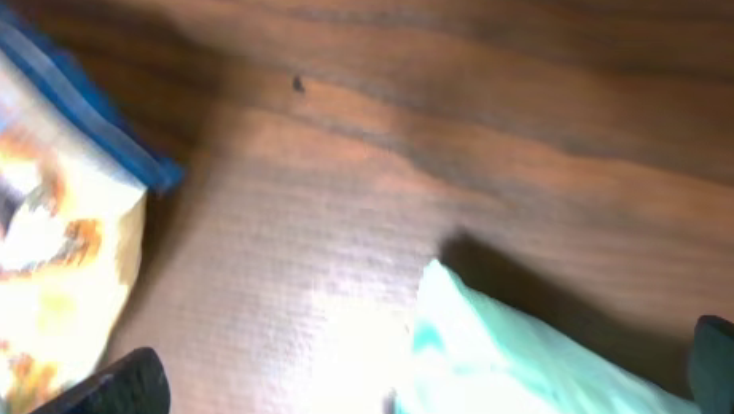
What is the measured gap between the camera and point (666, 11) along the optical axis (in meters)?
0.133

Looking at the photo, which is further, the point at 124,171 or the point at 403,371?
the point at 403,371

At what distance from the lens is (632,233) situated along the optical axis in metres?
0.146

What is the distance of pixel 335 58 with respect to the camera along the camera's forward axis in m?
0.162

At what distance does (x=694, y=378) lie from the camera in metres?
0.091

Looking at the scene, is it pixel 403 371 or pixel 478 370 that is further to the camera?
pixel 403 371

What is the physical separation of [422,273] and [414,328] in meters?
0.019

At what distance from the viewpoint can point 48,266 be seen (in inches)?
6.25

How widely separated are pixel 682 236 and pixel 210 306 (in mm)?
156

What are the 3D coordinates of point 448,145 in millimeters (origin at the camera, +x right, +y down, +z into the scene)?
(25, -19, 157)

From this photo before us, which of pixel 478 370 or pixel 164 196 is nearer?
pixel 478 370

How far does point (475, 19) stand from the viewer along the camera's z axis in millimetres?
148

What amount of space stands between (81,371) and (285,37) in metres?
0.131

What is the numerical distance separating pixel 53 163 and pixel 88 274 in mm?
35

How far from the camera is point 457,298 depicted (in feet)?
0.501

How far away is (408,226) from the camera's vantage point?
0.541 ft

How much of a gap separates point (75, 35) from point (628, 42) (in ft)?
0.600

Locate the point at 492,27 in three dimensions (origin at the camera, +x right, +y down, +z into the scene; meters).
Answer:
(0.037, -0.052, 0.147)

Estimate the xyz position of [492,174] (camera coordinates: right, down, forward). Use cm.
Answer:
(3.9, -1.0, 15.4)

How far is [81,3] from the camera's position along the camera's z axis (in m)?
0.184

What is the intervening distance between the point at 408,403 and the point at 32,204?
12.7cm
